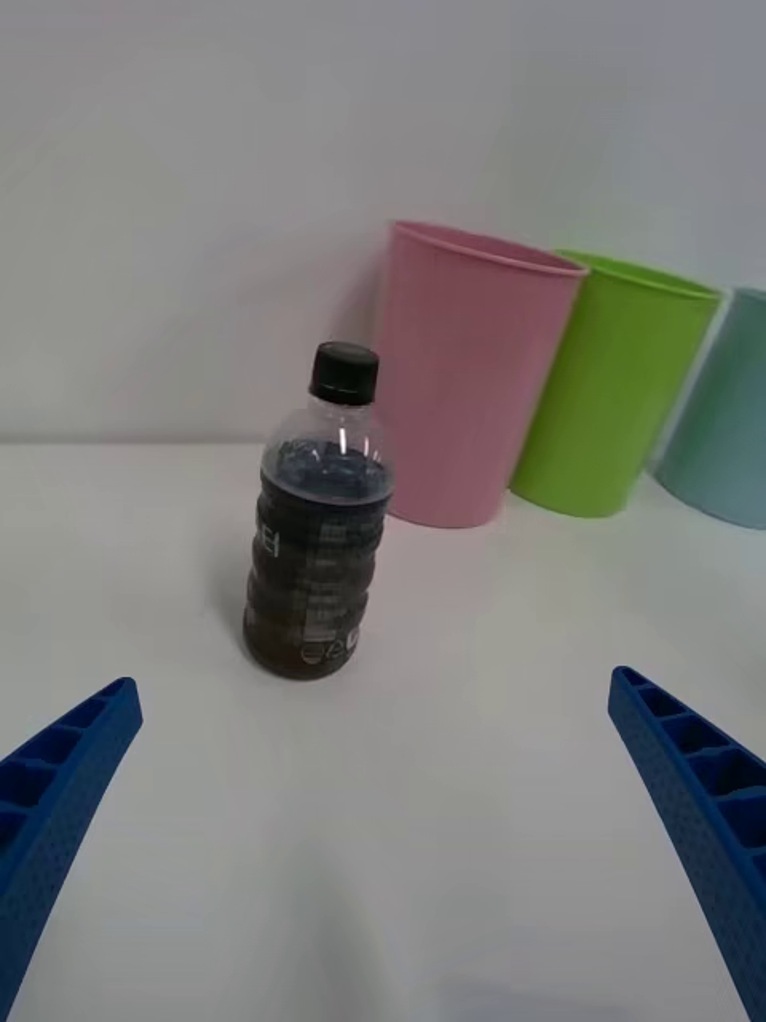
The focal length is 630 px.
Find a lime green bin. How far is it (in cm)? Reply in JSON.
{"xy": [616, 387], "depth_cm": 55.0}
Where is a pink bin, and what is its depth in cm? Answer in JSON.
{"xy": [469, 377], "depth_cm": 47.2}
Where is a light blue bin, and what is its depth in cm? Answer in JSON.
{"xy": [718, 415], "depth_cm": 65.6}
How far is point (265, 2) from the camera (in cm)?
44.2
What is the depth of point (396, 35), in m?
0.482
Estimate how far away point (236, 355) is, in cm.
56.0
